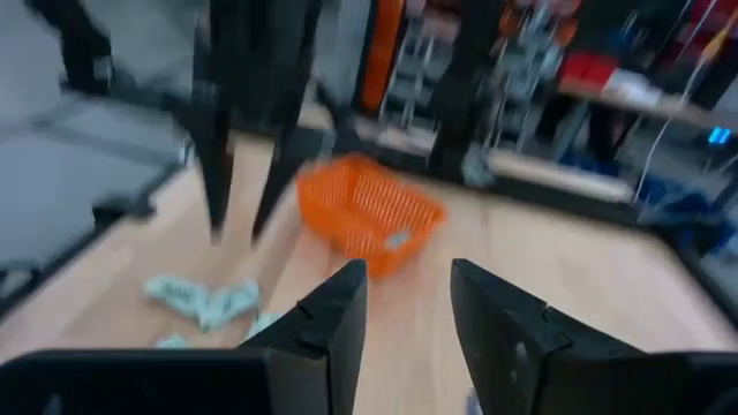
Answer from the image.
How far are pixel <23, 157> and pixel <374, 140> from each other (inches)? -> 76.7 in
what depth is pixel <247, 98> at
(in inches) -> 9.4 in
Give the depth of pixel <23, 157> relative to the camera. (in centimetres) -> 172.3 cm
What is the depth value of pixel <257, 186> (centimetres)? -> 50.0 cm
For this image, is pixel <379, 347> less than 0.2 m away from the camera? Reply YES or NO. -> NO
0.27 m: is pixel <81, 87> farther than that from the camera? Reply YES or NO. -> YES
